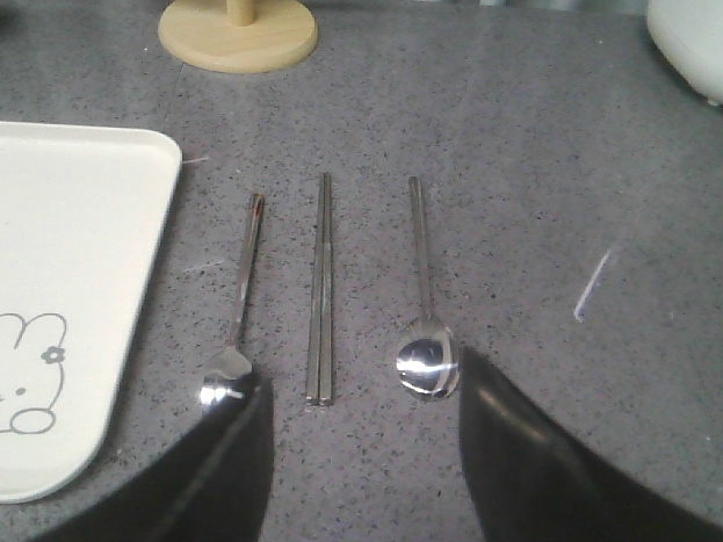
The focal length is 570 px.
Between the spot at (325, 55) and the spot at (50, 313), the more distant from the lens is the spot at (325, 55).
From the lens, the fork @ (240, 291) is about thirty-four centimetres away.
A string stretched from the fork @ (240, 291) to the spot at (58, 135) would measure twenty centimetres.
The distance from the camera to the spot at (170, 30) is fifty-one centimetres.
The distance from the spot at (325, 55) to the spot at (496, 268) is twenty-eight centimetres.
